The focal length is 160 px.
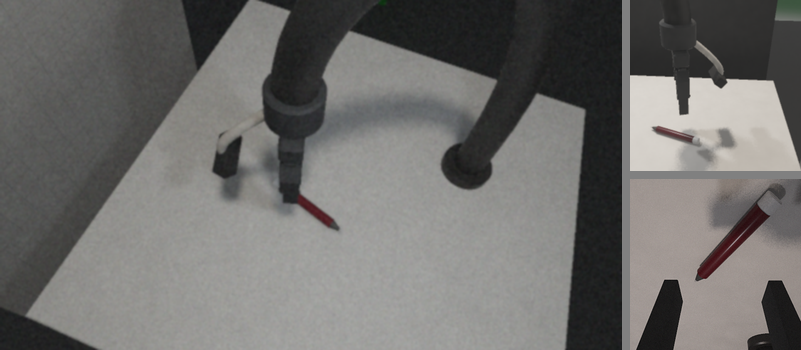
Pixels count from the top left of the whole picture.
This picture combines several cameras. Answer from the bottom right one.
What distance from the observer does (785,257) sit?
0.647 feet

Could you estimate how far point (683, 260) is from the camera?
20.7 cm

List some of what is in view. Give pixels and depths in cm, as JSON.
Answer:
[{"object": "marker", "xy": [739, 234], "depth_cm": 15.7}]

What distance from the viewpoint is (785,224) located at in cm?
16.6

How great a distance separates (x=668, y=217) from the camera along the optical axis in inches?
6.53

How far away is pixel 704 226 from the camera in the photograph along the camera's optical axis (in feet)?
0.561

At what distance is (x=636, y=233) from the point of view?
181mm

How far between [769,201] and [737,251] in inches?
2.87

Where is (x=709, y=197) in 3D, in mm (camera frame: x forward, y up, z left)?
(150, 64, 6)

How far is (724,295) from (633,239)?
0.510ft

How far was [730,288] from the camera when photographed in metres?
0.242

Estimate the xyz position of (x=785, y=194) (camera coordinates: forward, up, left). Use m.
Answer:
(0.145, 0.066, -0.065)

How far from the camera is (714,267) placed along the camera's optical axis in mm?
189

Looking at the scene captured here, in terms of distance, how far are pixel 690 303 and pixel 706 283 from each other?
0.063 meters
